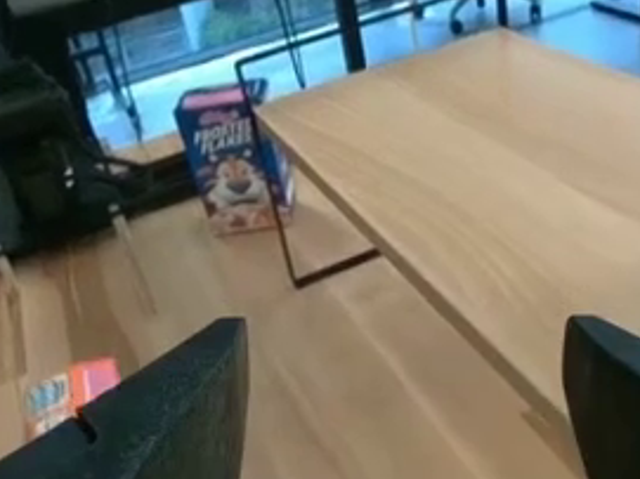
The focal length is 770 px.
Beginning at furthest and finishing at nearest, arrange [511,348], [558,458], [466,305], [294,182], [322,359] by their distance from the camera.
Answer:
[294,182] → [322,359] → [558,458] → [466,305] → [511,348]

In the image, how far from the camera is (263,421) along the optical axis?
474mm

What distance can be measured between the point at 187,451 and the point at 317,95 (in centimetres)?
44.5

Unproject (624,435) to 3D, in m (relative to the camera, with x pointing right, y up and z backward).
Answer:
(0.035, -0.022, -0.086)

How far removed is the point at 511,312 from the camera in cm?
28.6

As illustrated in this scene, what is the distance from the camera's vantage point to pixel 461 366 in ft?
1.574

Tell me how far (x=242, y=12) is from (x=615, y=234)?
338.7cm

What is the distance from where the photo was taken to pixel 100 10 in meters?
1.035

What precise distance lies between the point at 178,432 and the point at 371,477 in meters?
0.364

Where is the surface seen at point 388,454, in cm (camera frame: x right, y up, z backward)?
(3.9, -12.0, -43.2)

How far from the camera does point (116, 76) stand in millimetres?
3382

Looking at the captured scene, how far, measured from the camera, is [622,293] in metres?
0.282

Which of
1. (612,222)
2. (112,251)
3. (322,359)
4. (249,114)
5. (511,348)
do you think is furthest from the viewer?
(112,251)

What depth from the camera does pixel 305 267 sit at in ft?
1.990

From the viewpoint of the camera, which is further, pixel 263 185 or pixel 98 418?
pixel 263 185

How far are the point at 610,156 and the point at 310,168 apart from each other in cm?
15.7

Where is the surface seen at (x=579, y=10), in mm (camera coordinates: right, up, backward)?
(1234, 1088, -3564)

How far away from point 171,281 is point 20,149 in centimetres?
18.7

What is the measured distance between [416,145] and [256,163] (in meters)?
0.244

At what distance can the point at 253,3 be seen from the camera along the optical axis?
3.492 m

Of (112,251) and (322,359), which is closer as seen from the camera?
(322,359)

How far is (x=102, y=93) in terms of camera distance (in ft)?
11.139

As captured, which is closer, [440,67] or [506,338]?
[506,338]
